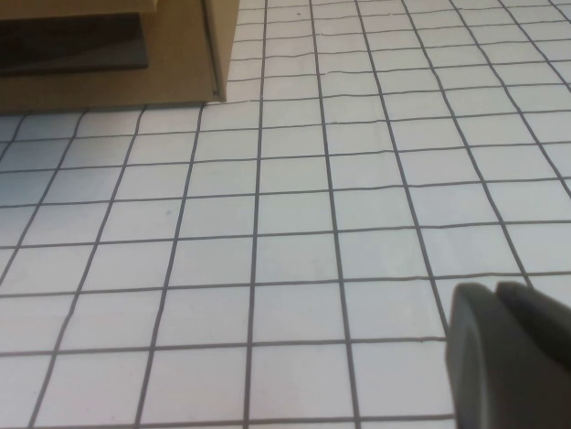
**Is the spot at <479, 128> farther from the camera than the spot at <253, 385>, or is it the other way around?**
the spot at <479, 128>

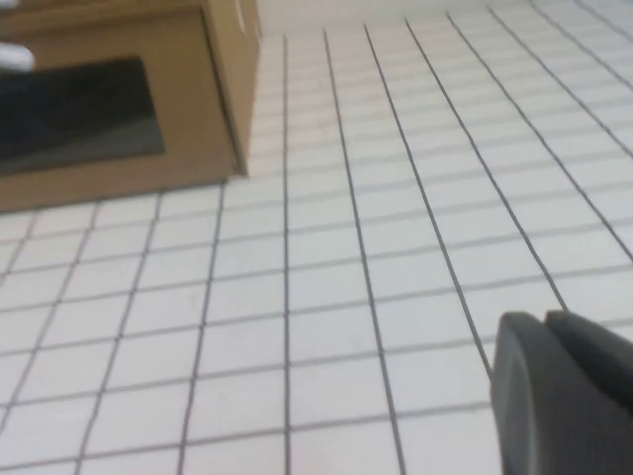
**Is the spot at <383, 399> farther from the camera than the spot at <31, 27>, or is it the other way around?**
the spot at <31, 27>

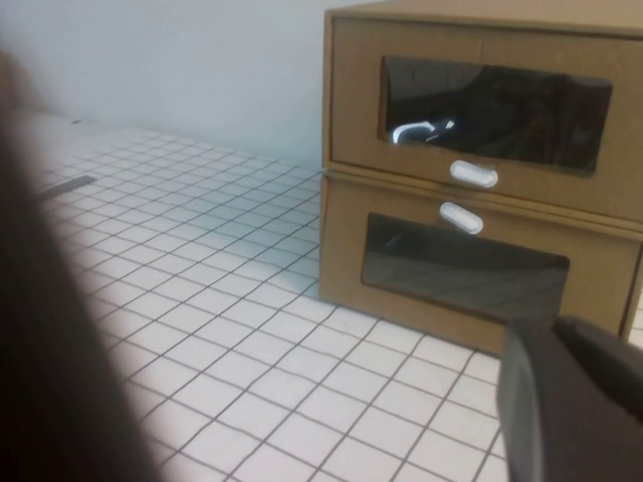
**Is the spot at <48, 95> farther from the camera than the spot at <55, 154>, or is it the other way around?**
the spot at <48, 95>

